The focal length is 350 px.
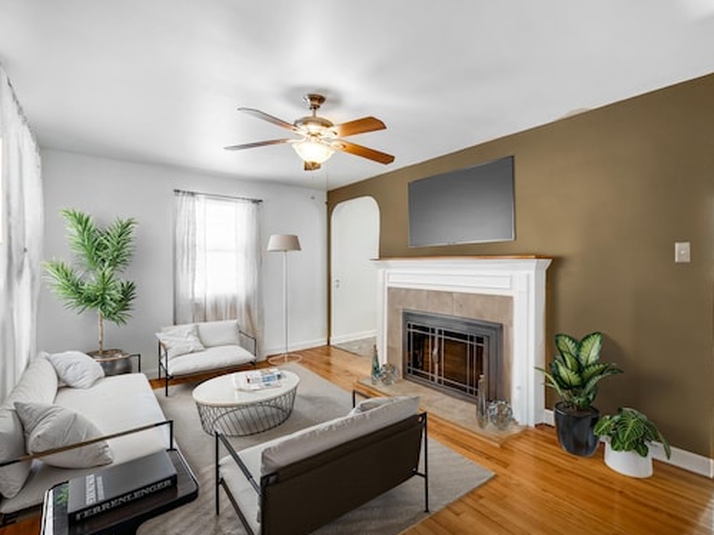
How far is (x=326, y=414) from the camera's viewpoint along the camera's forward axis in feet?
11.3

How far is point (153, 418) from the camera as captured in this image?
8.99 feet

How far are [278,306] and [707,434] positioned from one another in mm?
5069

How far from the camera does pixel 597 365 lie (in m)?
2.35

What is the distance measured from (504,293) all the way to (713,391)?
1554 millimetres

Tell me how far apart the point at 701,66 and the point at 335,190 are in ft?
15.5

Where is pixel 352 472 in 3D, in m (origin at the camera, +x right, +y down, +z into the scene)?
(-0.01, 1.02, 1.76)

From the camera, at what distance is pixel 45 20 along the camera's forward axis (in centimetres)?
198

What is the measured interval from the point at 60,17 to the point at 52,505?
2.22 m

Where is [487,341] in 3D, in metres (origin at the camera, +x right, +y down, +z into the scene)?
(1.29, 0.72, 3.31)

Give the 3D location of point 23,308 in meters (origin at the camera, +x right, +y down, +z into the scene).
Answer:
(-2.60, 0.32, 3.11)

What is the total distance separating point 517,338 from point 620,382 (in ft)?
2.69

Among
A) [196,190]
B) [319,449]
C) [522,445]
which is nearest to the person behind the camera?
[319,449]

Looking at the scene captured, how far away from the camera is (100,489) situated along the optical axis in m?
1.48

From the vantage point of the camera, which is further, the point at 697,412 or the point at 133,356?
the point at 133,356

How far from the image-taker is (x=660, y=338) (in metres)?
2.30

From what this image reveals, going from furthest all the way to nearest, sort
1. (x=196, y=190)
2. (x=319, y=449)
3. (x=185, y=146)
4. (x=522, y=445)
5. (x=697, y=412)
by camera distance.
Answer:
(x=196, y=190), (x=185, y=146), (x=522, y=445), (x=697, y=412), (x=319, y=449)

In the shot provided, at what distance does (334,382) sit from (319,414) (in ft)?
2.84

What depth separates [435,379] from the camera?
3899mm

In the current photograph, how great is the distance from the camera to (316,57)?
2.14 meters

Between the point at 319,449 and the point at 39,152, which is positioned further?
the point at 39,152

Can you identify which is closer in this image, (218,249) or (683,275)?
(683,275)

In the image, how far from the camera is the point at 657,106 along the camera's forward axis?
231cm
